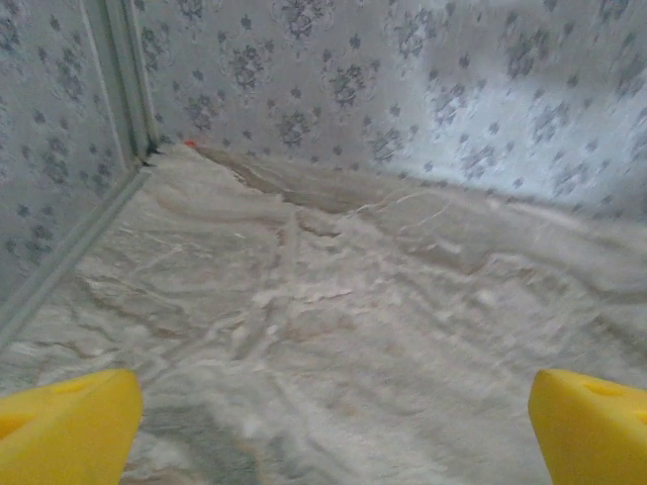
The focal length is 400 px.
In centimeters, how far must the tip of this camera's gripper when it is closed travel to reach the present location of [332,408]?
20.0

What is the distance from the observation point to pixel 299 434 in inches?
10.26

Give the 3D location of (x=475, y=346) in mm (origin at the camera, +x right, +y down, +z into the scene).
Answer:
(123, 86, 329)

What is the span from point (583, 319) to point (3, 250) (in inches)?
20.85

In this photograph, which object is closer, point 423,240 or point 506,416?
point 506,416

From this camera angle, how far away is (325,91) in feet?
1.490

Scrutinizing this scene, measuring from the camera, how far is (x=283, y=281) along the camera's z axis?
0.355 metres

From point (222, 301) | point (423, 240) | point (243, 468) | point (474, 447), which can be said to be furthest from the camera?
point (423, 240)

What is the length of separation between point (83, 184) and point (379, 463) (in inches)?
16.34

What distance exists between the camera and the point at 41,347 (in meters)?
0.282

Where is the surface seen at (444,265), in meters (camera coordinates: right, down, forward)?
(0.116, 0.022, 0.396)

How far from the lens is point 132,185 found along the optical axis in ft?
1.422

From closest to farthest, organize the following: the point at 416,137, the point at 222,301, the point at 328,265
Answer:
the point at 222,301, the point at 328,265, the point at 416,137

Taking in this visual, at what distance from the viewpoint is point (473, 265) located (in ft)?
1.318

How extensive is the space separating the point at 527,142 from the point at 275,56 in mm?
307

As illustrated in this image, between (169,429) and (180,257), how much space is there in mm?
156

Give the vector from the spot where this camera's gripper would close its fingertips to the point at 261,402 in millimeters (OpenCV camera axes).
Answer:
(-48, 75, 180)

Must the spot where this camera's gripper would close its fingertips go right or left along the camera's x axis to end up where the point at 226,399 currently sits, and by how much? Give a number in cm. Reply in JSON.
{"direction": "left", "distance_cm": 7.1}

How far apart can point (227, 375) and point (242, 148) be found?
0.312 meters

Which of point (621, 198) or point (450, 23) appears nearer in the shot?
point (450, 23)

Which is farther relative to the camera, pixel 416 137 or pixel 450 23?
pixel 416 137

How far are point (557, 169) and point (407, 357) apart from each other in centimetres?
32.9

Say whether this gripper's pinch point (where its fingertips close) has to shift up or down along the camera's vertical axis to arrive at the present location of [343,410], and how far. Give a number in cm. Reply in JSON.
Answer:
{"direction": "down", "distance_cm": 8.2}

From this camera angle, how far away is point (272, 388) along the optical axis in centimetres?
28.2

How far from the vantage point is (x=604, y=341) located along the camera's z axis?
1.151ft

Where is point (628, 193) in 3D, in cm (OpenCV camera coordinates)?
(37.5, -6.2, 49.0)

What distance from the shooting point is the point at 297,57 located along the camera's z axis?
433 mm
